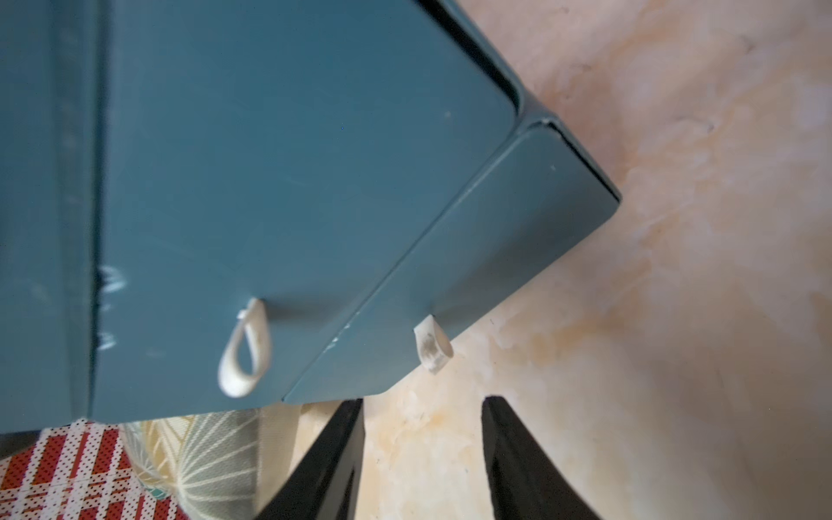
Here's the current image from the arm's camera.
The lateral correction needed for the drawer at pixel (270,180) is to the left.
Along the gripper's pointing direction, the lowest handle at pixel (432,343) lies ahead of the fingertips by 35 millimetres.
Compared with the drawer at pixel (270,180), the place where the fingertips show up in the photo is lower.
